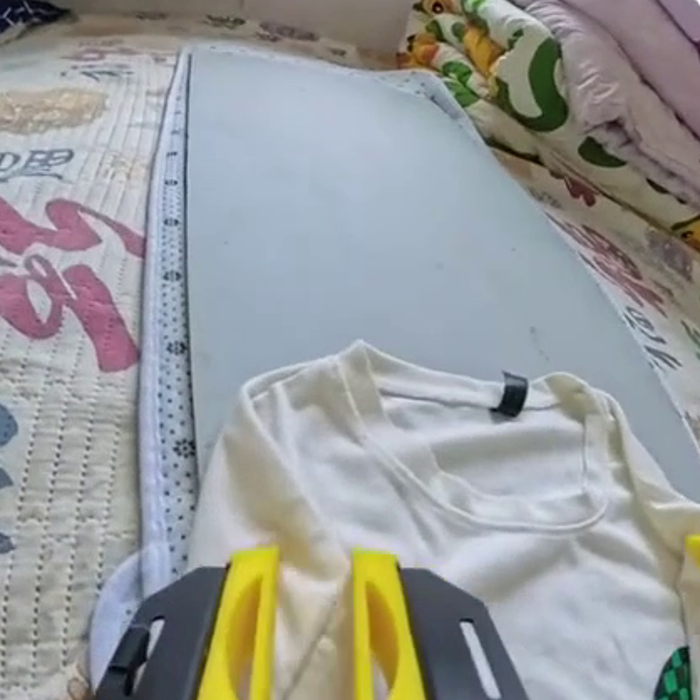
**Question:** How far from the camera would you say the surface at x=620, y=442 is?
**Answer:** 13 inches

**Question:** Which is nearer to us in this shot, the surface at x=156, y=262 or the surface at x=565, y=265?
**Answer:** The surface at x=156, y=262

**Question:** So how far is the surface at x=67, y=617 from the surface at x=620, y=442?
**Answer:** 15 inches

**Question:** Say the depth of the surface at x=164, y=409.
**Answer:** 9 inches

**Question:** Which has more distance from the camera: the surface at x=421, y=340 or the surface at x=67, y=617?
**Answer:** The surface at x=421, y=340

